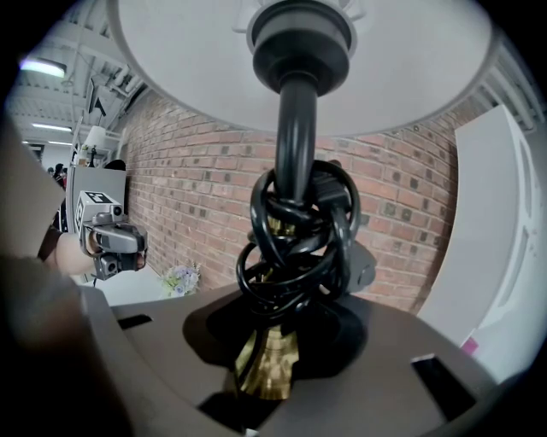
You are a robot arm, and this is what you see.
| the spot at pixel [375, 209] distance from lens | 37.8 centimeters |
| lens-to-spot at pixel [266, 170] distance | 46.1 centimeters |
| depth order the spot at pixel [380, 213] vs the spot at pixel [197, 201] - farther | the spot at pixel [197, 201] |
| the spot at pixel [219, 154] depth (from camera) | 51.0 centimeters |
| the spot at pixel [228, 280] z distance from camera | 56.2 centimeters |
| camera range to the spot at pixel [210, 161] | 52.6 centimeters |
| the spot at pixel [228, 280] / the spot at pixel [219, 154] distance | 58.5 centimeters |
